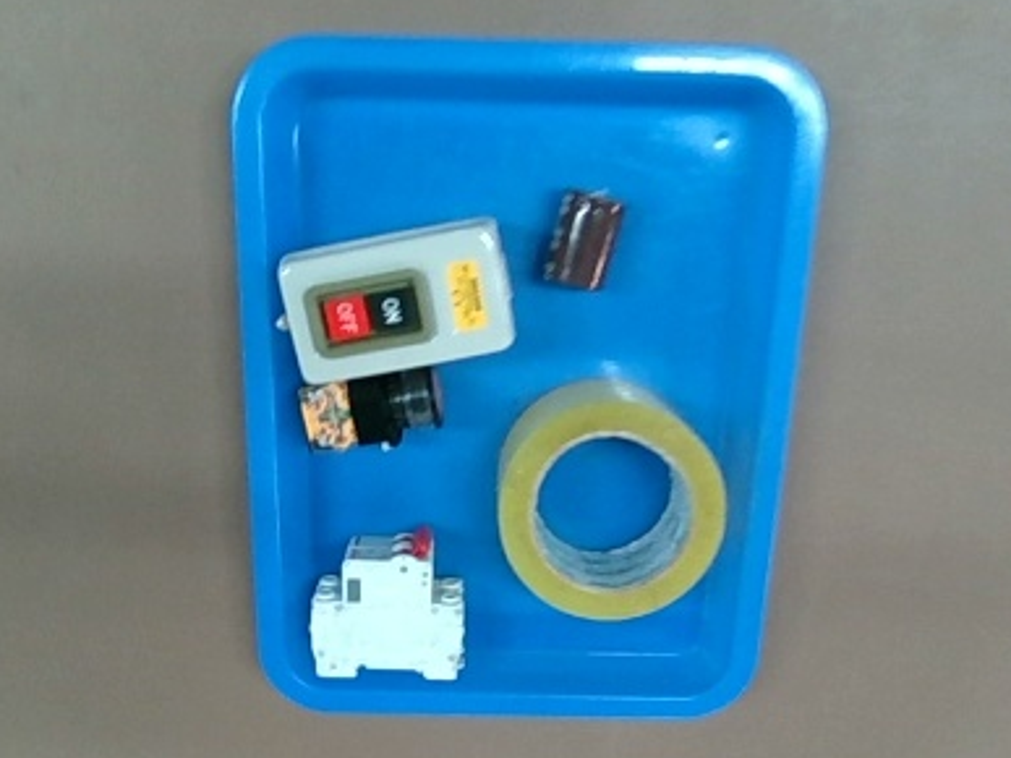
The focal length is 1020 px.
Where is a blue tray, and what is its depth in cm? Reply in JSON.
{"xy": [364, 134], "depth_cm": 47.3}
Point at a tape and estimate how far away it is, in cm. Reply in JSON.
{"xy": [620, 584], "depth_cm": 50.9}
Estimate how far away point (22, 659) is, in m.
0.568
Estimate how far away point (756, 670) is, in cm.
57.1
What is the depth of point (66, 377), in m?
0.512
